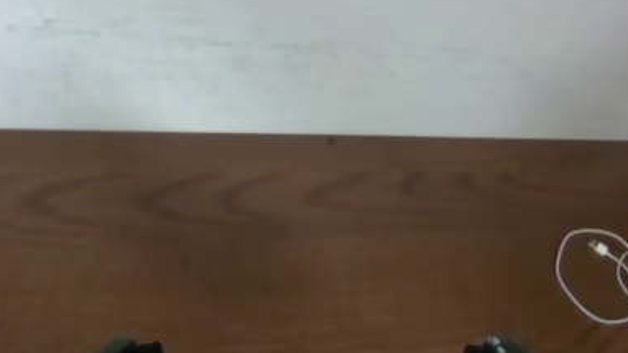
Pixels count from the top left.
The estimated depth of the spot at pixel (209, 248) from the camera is 22.8 inches.
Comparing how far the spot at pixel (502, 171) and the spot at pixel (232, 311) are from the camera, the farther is the spot at pixel (502, 171).
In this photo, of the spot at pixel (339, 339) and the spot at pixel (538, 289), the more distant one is the spot at pixel (538, 289).
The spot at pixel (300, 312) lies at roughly 22.0 inches from the camera.
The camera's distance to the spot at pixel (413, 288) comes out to 24.2 inches.
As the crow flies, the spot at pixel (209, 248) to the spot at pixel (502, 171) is 17.5 inches.
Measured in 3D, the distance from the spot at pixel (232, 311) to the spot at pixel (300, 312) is 2.8 inches.
